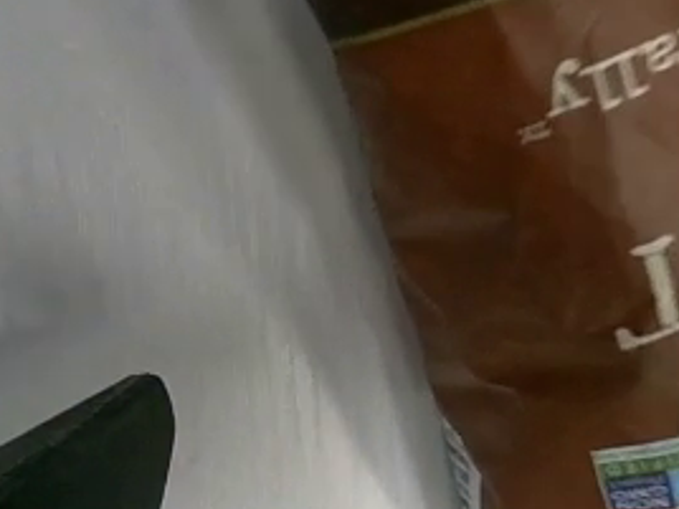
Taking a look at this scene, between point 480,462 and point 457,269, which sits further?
point 480,462

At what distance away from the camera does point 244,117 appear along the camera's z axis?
179 mm

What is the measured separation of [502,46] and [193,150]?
6.0 cm

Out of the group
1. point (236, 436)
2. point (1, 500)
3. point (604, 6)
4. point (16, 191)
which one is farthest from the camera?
point (236, 436)

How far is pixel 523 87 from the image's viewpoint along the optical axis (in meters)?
0.141

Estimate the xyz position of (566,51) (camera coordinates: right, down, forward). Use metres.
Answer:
(0.033, -0.029, 0.140)

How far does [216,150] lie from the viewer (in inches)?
6.95

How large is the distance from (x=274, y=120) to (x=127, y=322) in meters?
0.044

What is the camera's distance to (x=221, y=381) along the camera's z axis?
0.178m

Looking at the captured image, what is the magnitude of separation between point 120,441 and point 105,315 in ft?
0.125

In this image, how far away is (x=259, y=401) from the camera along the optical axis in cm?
18.2

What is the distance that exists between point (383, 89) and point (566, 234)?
0.035 metres

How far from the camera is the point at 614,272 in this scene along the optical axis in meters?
0.150

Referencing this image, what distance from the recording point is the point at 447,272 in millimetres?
163

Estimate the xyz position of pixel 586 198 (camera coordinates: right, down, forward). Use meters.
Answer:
(0.037, -0.008, 0.146)

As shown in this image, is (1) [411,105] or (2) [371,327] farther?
(2) [371,327]

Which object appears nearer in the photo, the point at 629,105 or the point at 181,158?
the point at 629,105

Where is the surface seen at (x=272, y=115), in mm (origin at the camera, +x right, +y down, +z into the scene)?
(-11, -25, 182)

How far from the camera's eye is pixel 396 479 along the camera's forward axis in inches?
7.80

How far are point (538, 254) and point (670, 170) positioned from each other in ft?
0.079

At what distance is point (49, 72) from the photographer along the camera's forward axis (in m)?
0.162

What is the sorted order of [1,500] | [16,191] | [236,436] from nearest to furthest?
[1,500]
[16,191]
[236,436]

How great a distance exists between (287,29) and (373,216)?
0.038 metres
